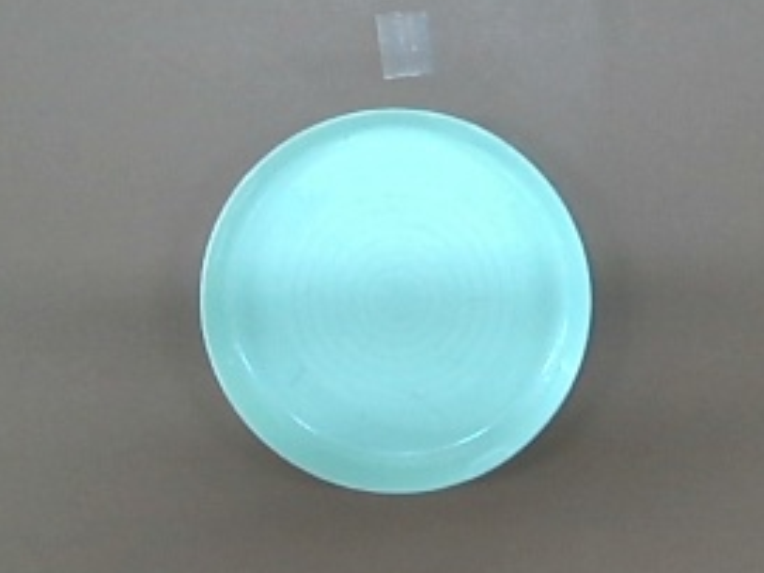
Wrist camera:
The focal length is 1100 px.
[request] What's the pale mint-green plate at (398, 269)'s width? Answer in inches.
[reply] 7.3 in
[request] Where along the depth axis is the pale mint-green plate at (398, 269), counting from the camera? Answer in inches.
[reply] 20.8 in
